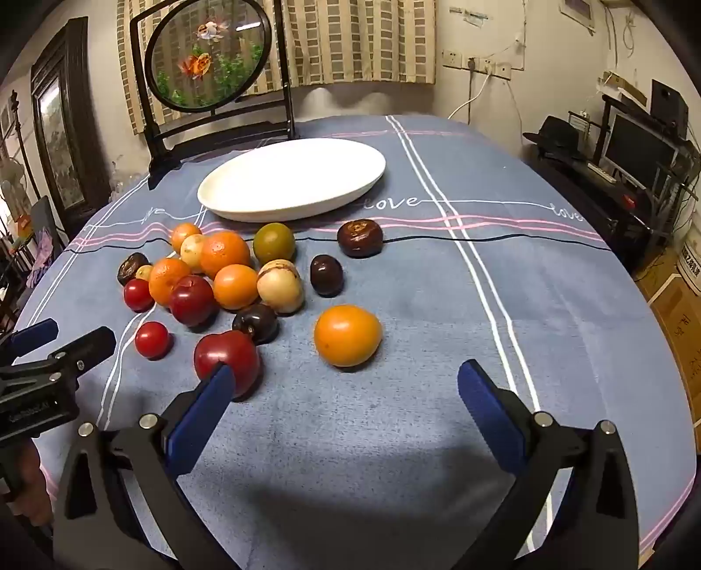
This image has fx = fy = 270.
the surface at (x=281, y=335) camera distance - 183 millimeters
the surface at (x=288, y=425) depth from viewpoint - 138 millimeters
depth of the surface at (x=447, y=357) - 161 millimeters
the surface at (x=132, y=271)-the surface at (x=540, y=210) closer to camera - the surface at (x=132, y=271)
